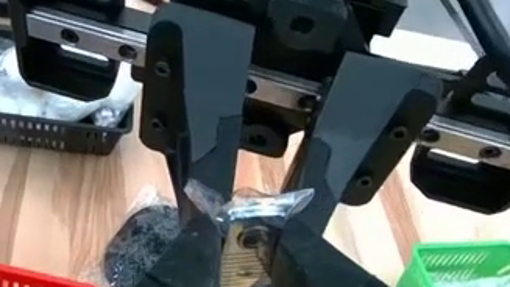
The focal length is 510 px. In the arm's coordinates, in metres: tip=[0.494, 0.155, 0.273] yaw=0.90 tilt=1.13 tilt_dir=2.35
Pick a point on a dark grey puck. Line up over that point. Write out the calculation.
Dark grey puck: at (142, 247)
Going straight down, the gripper lands at: (245, 233)
Offset right in the picture: about 0.009 m, ignoring height (the point only appears left of the landing spot because of the viewpoint)
Offset up in the picture: about 0.162 m, ignoring height (the point only appears below the landing spot because of the viewpoint)
Picture right, in the arm's axes = (cos(yaw), sin(yaw)) = (cos(0.90), sin(0.90)) = (0.622, 0.783)
Picture up, in the arm's axes = (-sin(yaw), cos(yaw)) = (-0.783, 0.622)
Move = offset right * picture right + offset up * picture up = 0.009 * (0.622, 0.783) + 0.162 * (-0.783, 0.622) = (-0.121, 0.108) m
Target = tip + move = (0.494, 0.155) + (-0.121, 0.108) = (0.373, 0.263) m
Distance to move = sqrt((-0.121)^2 + 0.108^2) = 0.162 m
Already lined up (within 0.02 m)? 0.162 >= 0.02, so no
